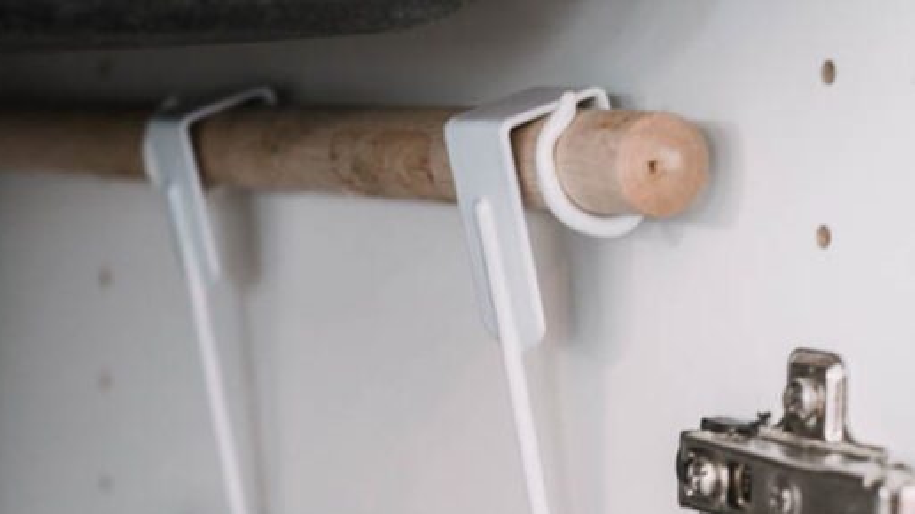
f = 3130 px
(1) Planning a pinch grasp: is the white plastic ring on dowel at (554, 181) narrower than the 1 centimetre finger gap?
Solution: No
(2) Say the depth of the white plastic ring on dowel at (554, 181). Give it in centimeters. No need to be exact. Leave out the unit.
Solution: 59
